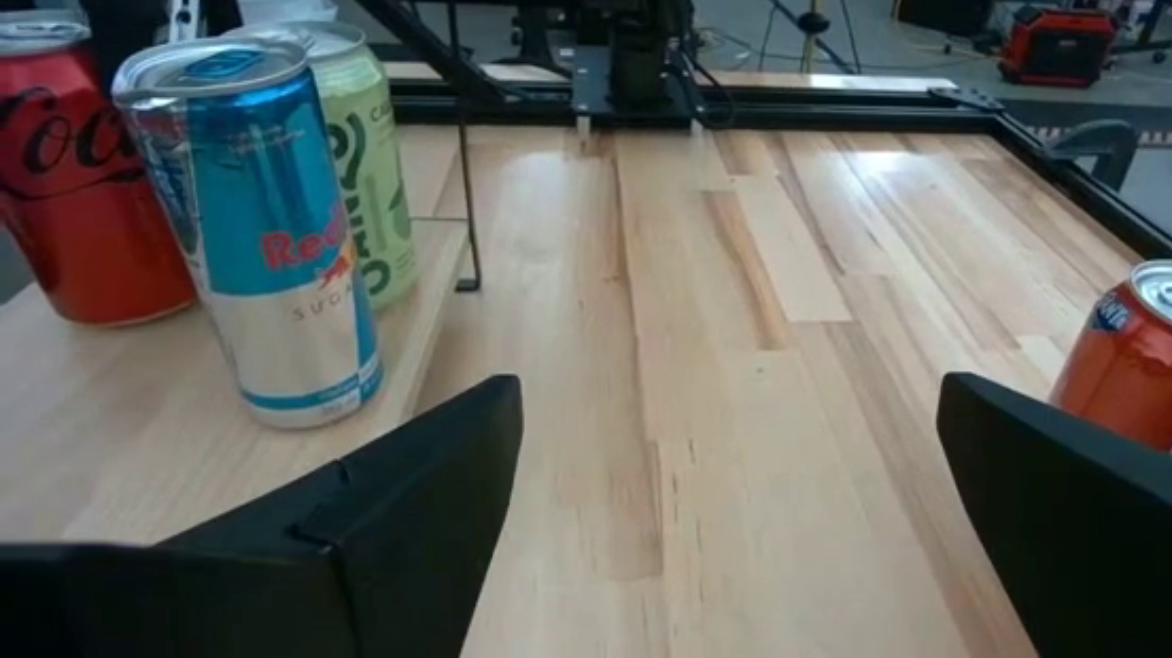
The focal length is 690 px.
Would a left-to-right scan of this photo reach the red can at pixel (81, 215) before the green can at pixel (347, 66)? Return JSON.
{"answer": "yes"}
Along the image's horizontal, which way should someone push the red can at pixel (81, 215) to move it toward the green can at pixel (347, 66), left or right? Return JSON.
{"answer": "right"}
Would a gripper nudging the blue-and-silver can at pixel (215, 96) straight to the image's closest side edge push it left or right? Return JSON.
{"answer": "left"}
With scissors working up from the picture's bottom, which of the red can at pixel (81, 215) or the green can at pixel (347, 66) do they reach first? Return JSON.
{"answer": "the red can"}
